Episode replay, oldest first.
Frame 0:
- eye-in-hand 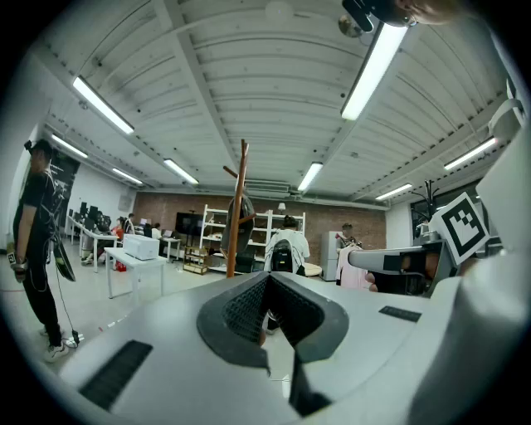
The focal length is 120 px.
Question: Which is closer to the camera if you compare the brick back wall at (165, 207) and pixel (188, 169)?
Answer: pixel (188, 169)

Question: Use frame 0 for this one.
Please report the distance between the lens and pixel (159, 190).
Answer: 13.1ft

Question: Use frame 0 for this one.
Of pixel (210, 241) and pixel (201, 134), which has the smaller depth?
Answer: pixel (201, 134)

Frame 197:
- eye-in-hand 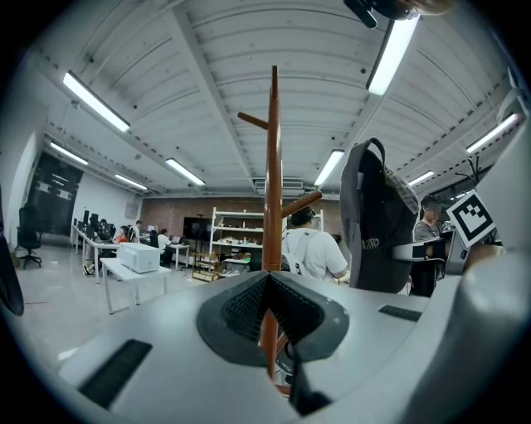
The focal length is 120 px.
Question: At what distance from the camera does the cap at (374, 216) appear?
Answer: 0.5ft

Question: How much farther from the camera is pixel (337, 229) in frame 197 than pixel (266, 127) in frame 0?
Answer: 5.6ft

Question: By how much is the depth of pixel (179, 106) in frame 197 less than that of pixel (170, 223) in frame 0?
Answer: 8.9ft

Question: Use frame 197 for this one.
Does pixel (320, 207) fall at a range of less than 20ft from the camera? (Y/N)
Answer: Y

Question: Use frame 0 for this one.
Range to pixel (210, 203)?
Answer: 13.4ft

